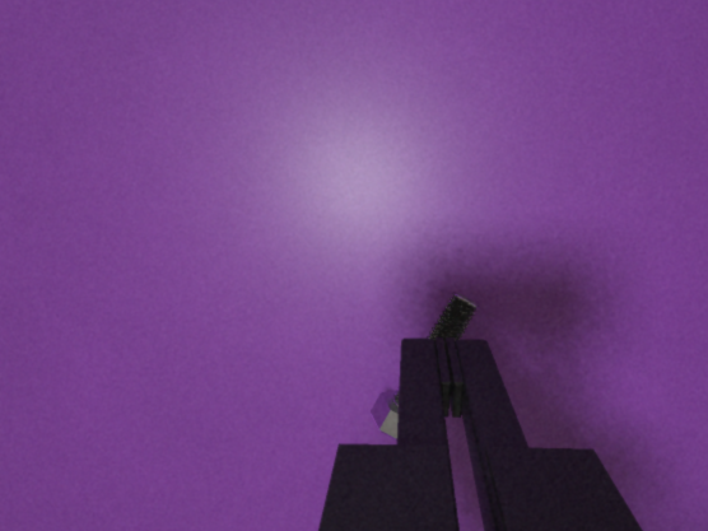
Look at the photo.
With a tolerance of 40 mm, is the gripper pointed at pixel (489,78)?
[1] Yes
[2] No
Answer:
[2] No
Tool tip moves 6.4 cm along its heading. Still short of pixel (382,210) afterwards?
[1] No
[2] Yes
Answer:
[1] No
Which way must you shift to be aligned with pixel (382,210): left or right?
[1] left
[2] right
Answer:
[1] left
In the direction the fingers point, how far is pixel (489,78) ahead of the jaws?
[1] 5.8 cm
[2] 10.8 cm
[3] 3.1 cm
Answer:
[1] 5.8 cm
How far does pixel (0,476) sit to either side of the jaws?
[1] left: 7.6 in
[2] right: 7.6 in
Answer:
[1] left: 7.6 in
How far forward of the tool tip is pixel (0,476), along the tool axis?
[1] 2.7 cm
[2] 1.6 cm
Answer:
[1] 2.7 cm
